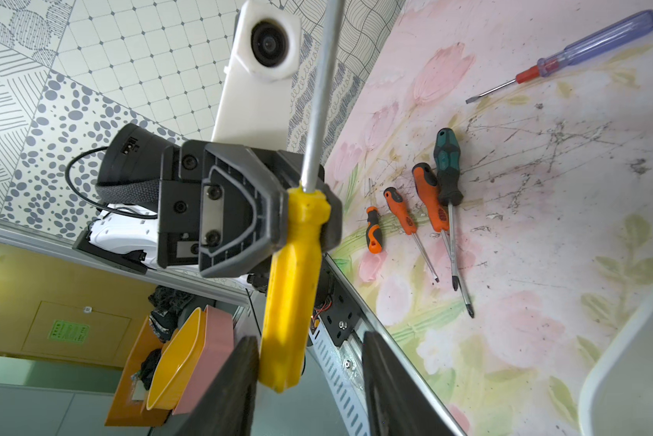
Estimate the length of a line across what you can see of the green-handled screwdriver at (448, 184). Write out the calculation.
Real span ≈ 20.1 cm
Endpoints: (445, 128), (454, 288)
Span in the image = √((454 − 445)² + (288 − 128)²) = 160 px
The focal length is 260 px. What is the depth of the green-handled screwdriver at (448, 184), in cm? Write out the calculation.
Depth = focal length × real span / span in the image = 260 × 20.1 / 160 = 32.7 cm
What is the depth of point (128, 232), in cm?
33.2
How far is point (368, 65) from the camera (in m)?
0.720
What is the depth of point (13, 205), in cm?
55.8
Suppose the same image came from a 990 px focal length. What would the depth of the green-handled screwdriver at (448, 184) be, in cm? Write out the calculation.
Depth = focal length × real span / span in the image = 990 × 20.1 / 160 = 124.4 cm
